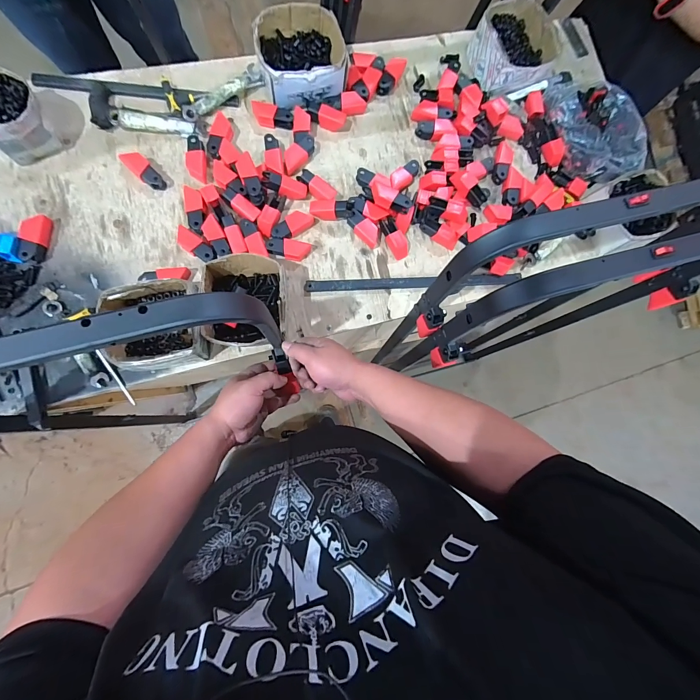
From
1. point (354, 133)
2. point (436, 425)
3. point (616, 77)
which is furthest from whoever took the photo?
point (616, 77)

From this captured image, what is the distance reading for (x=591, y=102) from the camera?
32.49 inches

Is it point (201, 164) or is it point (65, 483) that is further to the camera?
point (65, 483)

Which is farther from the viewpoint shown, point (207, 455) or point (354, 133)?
point (354, 133)

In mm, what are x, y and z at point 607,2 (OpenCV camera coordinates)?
(698, -942, 888)

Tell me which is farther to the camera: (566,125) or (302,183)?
(566,125)

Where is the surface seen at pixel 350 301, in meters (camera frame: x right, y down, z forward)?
(0.001, -0.100, 0.674)

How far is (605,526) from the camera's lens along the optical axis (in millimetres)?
246

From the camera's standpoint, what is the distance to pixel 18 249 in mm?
590

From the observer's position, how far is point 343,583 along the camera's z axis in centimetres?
23.2

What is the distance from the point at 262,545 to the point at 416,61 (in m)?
1.018

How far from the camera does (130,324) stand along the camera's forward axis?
314 millimetres

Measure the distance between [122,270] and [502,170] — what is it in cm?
83.6

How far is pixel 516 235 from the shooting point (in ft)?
1.289

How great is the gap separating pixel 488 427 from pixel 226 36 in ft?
7.316

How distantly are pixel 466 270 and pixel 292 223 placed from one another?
0.380 m

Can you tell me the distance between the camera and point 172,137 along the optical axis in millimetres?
672

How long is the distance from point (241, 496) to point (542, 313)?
1066 millimetres

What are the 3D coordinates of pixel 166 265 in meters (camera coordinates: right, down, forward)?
(-0.360, -0.165, 0.643)

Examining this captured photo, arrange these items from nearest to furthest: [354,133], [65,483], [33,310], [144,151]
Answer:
[33,310] < [144,151] < [354,133] < [65,483]

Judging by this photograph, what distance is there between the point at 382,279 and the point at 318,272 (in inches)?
5.20

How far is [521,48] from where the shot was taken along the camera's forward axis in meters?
0.799

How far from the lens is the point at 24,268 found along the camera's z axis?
1.985ft
